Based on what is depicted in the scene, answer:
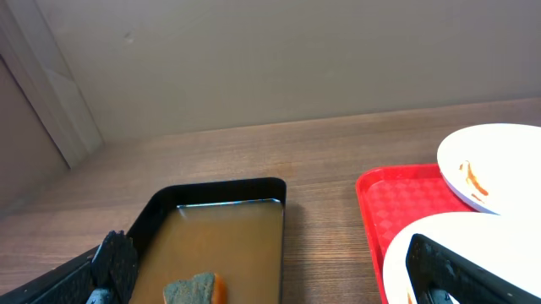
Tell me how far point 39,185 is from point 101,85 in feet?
0.82

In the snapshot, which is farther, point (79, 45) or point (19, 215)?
point (79, 45)

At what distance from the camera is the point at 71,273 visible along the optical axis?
6.7 centimetres

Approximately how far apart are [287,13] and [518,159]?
0.43 meters

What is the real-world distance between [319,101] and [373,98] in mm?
112

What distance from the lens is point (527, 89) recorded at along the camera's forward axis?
53.5 centimetres

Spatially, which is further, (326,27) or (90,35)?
(90,35)

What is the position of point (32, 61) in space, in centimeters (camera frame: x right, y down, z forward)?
(-49.3, -19.0, 56.1)

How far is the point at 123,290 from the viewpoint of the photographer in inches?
3.46

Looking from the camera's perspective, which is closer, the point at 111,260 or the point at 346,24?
the point at 111,260

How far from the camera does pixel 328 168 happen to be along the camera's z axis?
1.441ft

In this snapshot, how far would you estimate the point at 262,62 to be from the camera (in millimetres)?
567

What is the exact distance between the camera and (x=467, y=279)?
0.07 metres

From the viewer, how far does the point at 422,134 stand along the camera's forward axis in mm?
480

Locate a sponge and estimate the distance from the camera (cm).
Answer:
(194, 290), 24.3 cm

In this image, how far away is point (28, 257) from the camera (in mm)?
372

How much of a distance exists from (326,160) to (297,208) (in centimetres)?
12.4

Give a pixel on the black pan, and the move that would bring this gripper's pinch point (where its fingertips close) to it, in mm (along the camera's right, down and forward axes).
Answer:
[283,210], offset (16, 37, 241)

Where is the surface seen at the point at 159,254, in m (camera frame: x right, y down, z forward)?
(-0.135, 0.122, 0.328)
